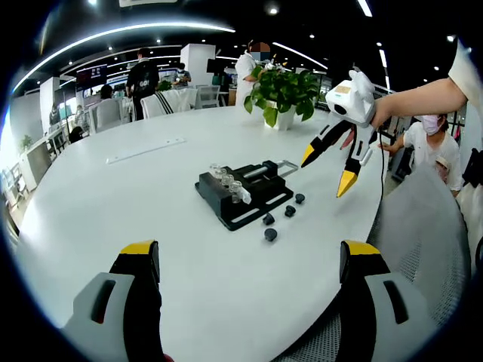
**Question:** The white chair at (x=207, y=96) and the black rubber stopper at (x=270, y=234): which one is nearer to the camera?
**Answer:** The black rubber stopper

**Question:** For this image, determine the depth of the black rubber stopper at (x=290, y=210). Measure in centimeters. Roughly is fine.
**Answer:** About 26 cm

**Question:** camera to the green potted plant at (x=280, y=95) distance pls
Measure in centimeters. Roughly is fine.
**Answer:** About 60 cm

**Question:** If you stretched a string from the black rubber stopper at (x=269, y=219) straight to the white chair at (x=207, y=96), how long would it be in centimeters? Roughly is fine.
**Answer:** About 296 cm

